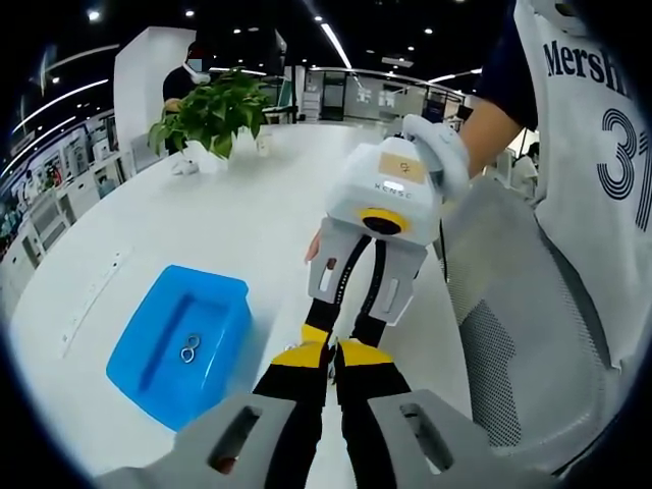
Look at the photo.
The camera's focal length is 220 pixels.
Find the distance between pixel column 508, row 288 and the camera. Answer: Around 0.22 m.
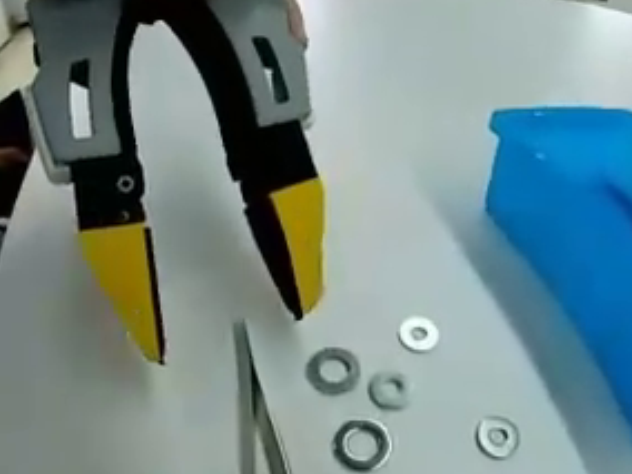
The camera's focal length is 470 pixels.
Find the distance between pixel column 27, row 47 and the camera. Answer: Around 3.03 m.
